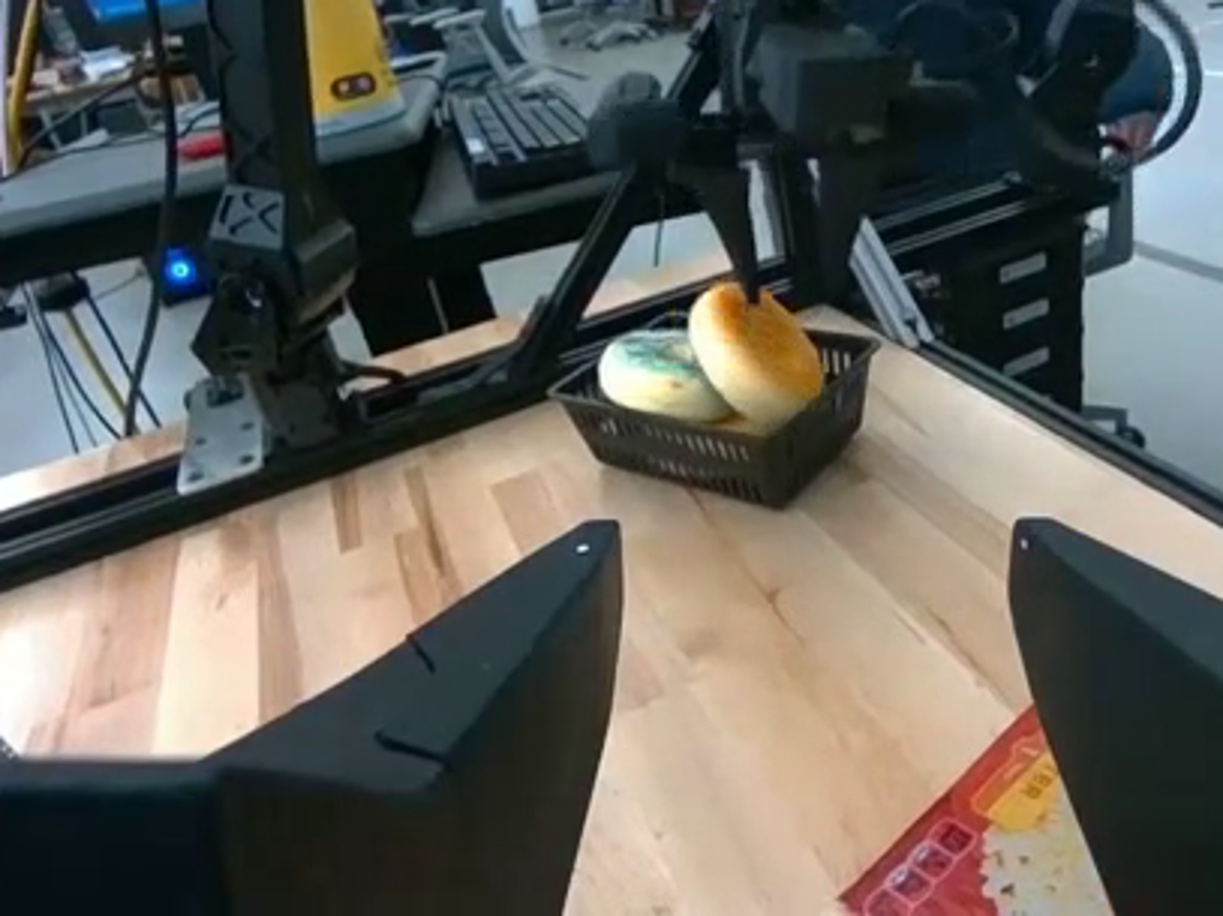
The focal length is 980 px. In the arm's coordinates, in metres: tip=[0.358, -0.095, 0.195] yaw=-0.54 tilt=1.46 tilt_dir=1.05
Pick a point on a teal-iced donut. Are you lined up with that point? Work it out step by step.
Teal-iced donut: at (656, 376)
Going straight down, the gripper lands: below the picture
Offset right in the picture: about -0.078 m
Offset up in the picture: about 0.359 m
Picture right, in the arm's axes = (cos(yaw), sin(yaw)) = (cos(-0.54), sin(-0.54)) = (0.858, -0.514)
Picture up, in the arm's axes = (-sin(yaw), cos(yaw)) = (0.514, 0.858)
Move = offset right * picture right + offset up * picture up = -0.078 * (0.858, -0.514) + 0.359 * (0.514, 0.858) = (0.118, 0.348) m
New position = tip + move = (0.358, -0.095) + (0.118, 0.348) = (0.476, 0.253) m
Length of the move = sqrt(0.118^2 + 0.348^2) = 0.367 m
Lined up (within 0.02 m)? 0.367 >= 0.02, so no
